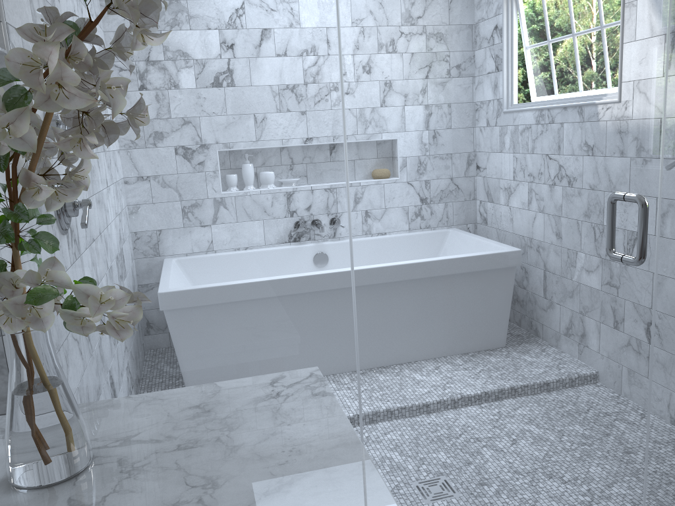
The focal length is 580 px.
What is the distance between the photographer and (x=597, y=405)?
3812 mm

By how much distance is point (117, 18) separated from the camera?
5597 mm

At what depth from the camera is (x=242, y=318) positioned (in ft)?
14.6

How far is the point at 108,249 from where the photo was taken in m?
4.56

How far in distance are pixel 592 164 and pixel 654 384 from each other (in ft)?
5.45

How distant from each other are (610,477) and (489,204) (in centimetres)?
256

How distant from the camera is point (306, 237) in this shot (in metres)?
5.24

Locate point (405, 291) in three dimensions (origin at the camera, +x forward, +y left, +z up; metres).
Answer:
(4.39, -0.51, -0.29)

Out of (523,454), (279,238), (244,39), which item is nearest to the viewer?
(523,454)

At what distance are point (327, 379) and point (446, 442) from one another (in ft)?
3.46

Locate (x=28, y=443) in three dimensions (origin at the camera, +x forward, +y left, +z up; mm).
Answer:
(843, 446, -274)

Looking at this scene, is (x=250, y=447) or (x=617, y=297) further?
(x=617, y=297)

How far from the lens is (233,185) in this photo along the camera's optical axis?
541 centimetres

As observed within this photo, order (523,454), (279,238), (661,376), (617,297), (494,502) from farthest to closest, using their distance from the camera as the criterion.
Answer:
(279,238) > (617,297) > (661,376) > (523,454) > (494,502)

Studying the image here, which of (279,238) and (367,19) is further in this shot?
(367,19)

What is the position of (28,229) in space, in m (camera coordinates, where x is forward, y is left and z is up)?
(3.77, 1.99, 0.15)

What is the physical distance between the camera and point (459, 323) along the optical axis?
4.35m

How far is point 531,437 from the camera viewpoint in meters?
3.51

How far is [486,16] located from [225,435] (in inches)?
217

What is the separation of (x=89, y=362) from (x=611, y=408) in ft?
11.2

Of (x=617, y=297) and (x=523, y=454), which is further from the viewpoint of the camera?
(x=617, y=297)

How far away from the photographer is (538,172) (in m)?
4.79

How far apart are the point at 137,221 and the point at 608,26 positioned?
14.3 feet
